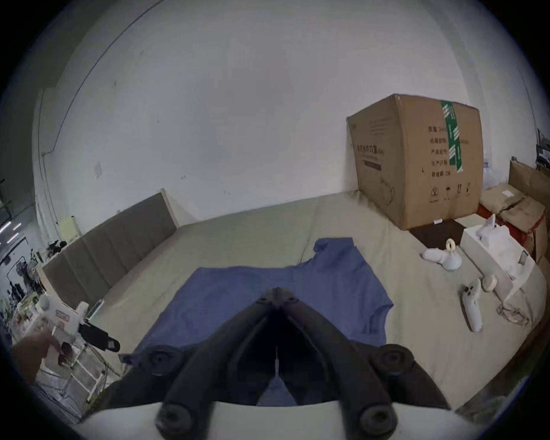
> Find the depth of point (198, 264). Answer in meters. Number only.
0.673
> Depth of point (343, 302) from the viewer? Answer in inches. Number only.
13.8
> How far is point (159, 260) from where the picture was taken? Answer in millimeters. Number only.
817
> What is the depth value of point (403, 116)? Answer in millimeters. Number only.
364
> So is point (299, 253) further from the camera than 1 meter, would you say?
no
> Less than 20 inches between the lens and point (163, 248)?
no
